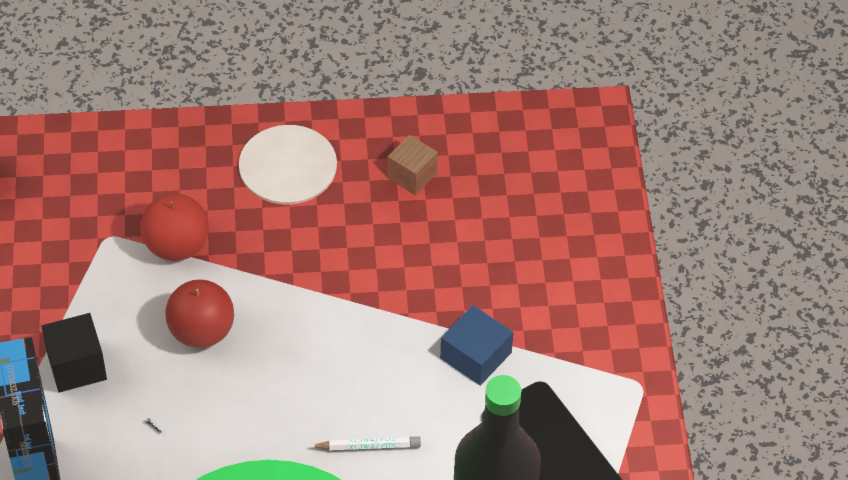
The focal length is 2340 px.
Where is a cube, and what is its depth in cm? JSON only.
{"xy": [74, 352], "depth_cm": 227.7}
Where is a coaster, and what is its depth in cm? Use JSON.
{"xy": [287, 164], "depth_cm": 247.5}
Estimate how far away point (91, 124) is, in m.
2.508
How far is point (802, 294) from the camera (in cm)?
352.9
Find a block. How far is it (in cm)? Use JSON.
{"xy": [476, 345], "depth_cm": 230.3}
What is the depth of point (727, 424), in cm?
339.1
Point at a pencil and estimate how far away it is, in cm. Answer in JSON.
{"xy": [370, 443], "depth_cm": 226.7}
